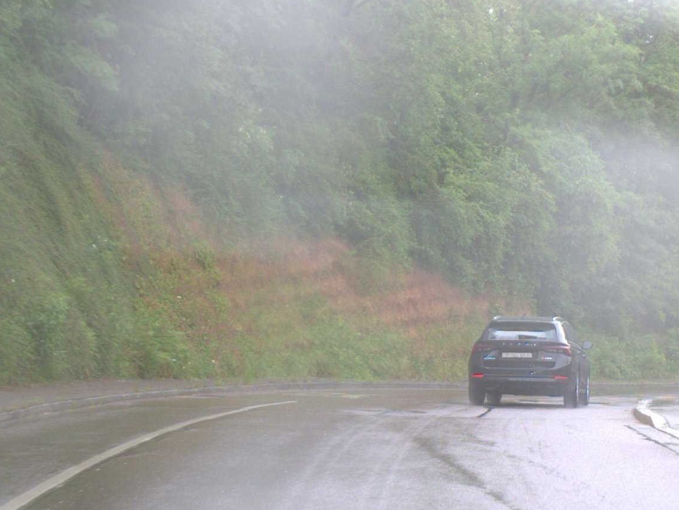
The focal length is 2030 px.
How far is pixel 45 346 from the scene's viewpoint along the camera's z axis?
28.9 meters

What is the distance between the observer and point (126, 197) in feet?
127

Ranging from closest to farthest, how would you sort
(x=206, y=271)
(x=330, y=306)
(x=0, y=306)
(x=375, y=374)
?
(x=0, y=306)
(x=206, y=271)
(x=375, y=374)
(x=330, y=306)

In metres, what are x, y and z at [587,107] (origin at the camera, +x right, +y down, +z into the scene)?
(8.89, -5.25, 72.67)

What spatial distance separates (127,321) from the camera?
111 ft

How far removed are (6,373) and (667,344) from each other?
51.5 m

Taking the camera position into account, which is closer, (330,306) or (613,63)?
(330,306)

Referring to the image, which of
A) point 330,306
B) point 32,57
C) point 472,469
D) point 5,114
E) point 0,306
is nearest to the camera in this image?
point 472,469

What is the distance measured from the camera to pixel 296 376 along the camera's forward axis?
3950 centimetres

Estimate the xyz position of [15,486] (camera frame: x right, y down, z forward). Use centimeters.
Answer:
(-217, 154, 1370)

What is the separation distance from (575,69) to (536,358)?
40958 millimetres

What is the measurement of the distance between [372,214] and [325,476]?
134 feet

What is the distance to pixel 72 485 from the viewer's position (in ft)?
45.6

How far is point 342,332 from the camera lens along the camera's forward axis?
49512 millimetres

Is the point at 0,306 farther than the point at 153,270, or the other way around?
the point at 153,270

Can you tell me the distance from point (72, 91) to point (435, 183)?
966 inches

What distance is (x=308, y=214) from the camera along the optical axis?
5241 centimetres

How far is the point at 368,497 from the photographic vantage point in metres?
13.3

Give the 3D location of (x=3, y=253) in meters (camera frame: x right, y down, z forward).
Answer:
(-4.72, -0.03, 28.77)

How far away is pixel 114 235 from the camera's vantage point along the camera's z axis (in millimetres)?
34066

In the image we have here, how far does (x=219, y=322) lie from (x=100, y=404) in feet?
51.1

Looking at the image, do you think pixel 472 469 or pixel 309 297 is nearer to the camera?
pixel 472 469

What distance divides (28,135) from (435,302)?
25.9 meters
